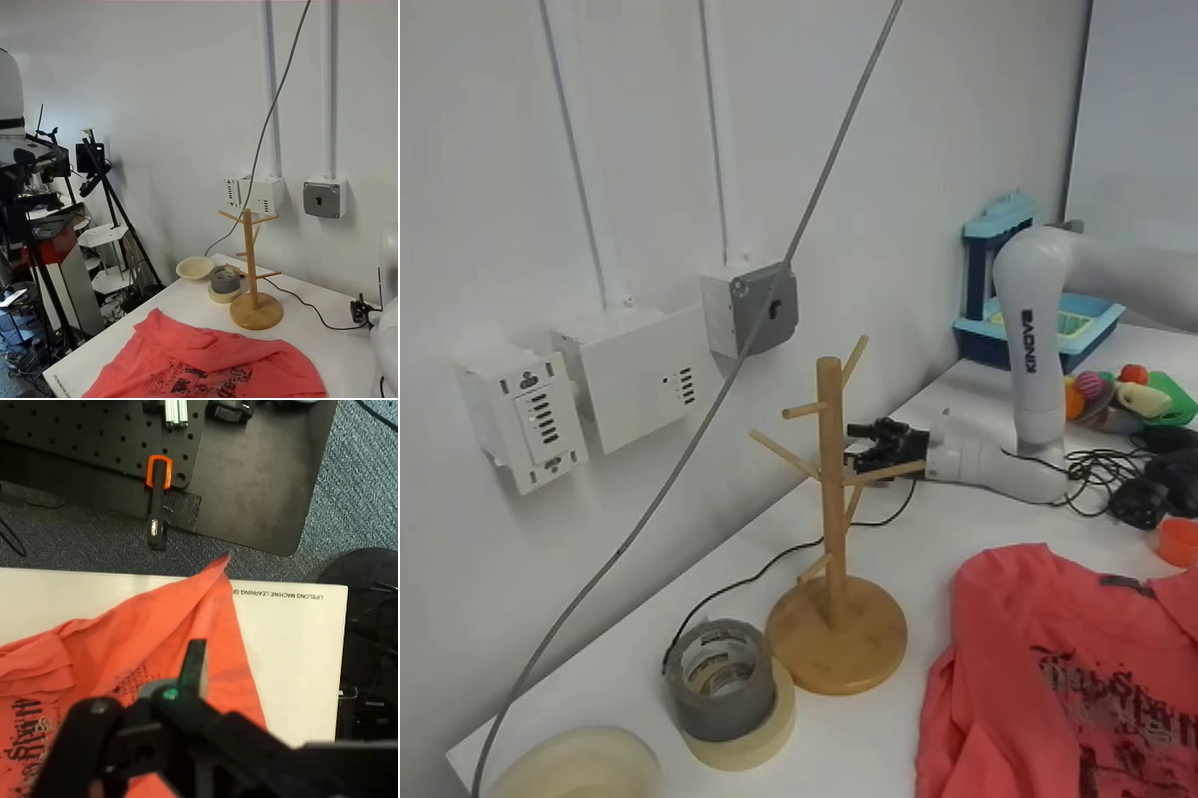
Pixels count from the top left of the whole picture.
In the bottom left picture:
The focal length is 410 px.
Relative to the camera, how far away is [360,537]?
1401mm

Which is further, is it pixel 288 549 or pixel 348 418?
pixel 348 418

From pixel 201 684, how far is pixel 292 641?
0.486 m

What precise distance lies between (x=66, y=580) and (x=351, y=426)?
3.864ft

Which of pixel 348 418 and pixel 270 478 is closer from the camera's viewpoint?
pixel 270 478

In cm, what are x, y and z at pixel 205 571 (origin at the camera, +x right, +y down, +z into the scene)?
(1.0, -4.0, 58.6)

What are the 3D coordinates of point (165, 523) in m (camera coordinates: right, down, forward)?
(-0.042, -0.098, 0.529)

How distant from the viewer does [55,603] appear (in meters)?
0.593

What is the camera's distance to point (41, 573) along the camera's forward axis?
588 mm

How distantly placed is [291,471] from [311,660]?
0.278 m

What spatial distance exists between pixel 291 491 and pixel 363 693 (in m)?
0.984

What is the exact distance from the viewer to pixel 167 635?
579 mm

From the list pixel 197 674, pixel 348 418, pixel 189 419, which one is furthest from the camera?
pixel 348 418

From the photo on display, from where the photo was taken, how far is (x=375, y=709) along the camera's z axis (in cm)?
124.6

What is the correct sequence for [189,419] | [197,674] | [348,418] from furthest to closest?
[348,418] → [189,419] → [197,674]

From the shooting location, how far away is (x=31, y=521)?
1399 millimetres

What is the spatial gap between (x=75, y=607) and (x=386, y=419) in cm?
125.7

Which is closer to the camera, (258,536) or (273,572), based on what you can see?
(258,536)

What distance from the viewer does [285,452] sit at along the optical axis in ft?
1.818

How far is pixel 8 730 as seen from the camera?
0.603 m

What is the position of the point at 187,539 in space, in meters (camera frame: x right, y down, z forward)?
(-0.037, -0.206, 1.413)

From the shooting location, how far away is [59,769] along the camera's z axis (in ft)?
0.294

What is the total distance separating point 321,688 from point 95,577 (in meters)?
0.374
